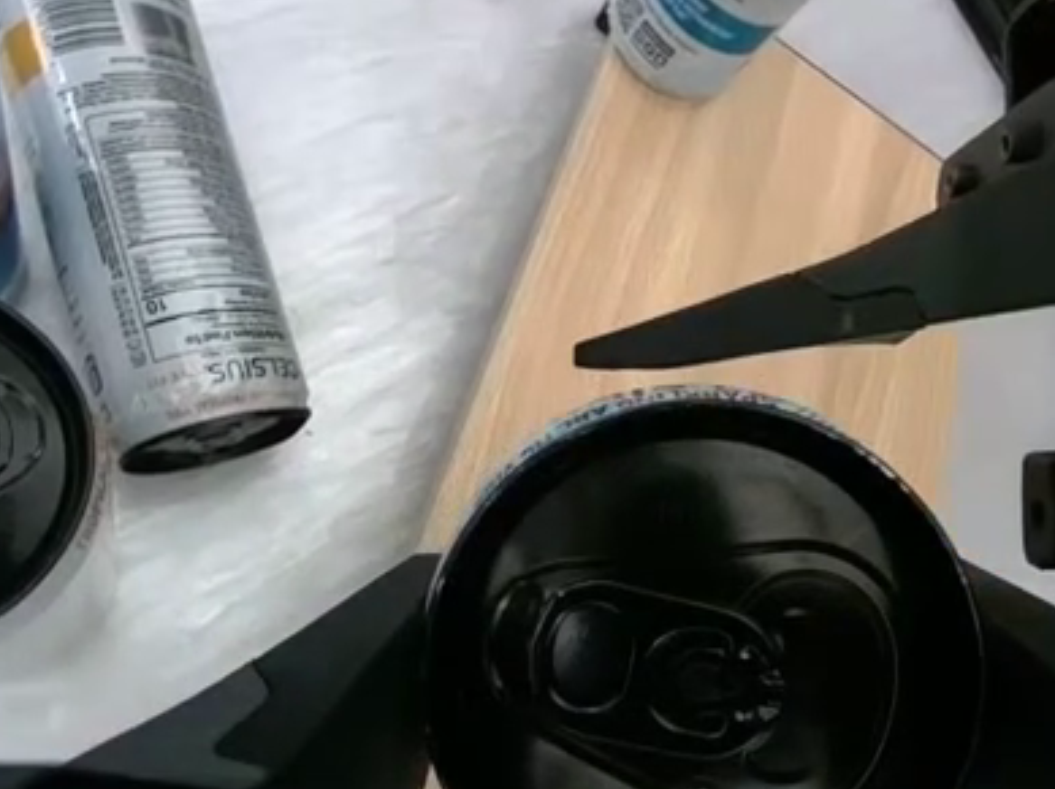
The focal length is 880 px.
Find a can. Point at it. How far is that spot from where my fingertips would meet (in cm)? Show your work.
Where the fingertips would meet: at (656, 590), depth: about 11.0 cm
Can: at (98, 52), depth: about 23.7 cm
Ahead = object depth - fingertip depth = 23.7 - 11.0 = 12.7 cm
Right of the fingertips: about -14.0 cm
Down from the fingertips: about -12.4 cm
Straight-line distance = sqrt(ahead^2 + right^2 + down^2) = sqrt(12.7^2 + (-14.0)^2 + (-12.4)^2) = 22.6 cm
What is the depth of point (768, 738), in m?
0.085
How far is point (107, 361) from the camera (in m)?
0.228
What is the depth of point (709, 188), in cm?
34.7
